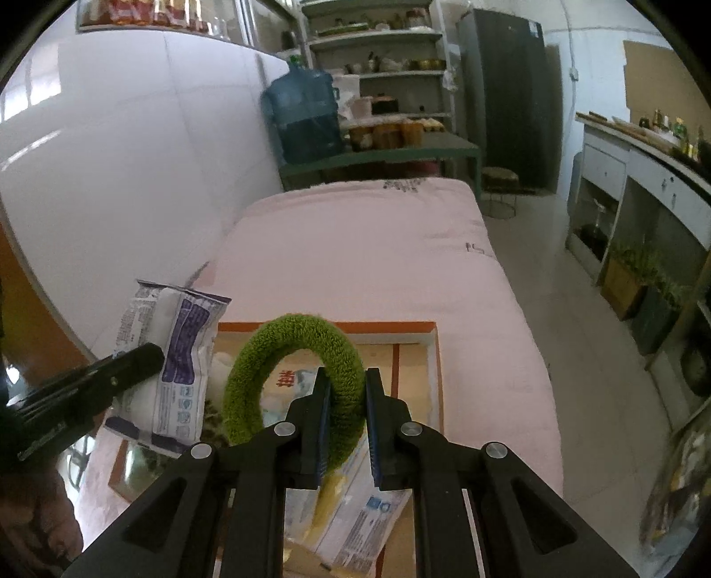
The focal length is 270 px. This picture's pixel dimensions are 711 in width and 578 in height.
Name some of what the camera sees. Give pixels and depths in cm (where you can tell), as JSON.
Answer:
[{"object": "fuzzy green ring", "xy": [293, 378]}, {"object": "box", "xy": [400, 329], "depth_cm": 24.9}]

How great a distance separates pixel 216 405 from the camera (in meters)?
0.20

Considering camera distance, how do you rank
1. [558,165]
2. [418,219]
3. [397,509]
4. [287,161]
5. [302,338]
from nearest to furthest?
[302,338]
[397,509]
[418,219]
[287,161]
[558,165]

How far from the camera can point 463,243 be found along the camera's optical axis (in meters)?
0.39

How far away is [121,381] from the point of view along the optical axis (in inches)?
4.17

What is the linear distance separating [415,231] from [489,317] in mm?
205

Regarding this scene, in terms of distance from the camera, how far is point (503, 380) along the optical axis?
0.22 metres

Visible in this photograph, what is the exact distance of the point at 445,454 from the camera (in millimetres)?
65

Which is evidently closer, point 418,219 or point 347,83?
point 418,219

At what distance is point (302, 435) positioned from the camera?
77mm

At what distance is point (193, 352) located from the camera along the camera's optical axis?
0.15 metres

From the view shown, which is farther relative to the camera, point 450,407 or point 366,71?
point 366,71

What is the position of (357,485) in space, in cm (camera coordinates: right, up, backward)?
(0.4, -11.6, -14.9)

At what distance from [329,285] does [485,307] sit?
0.644 ft

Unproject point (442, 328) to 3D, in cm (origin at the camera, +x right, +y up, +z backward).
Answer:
(9.6, -2.5, -27.6)

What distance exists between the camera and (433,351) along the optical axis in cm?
23.7

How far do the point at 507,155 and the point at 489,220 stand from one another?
66.7 cm

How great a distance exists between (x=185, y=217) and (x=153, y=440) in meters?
0.49
